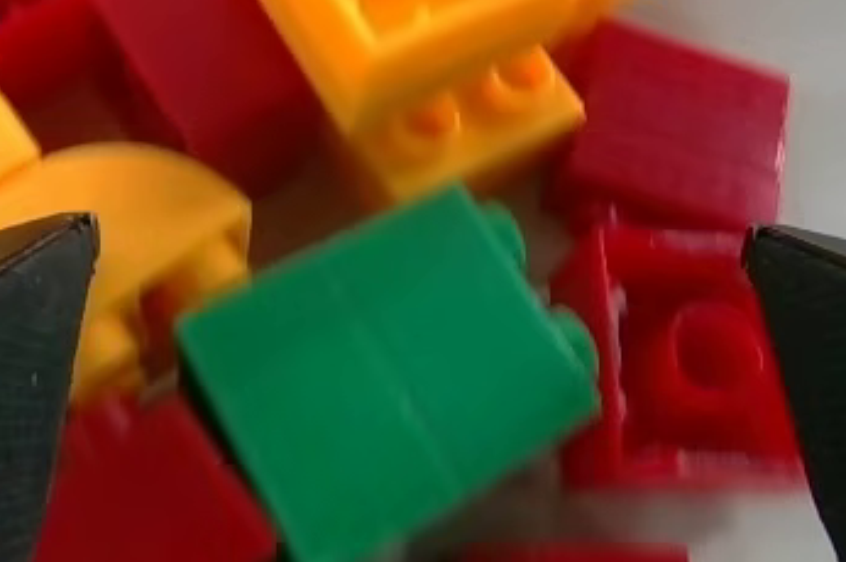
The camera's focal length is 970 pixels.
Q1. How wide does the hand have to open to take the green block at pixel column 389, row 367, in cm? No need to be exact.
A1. The span of the green block at pixel column 389, row 367 from edge to edge is 4 centimeters.

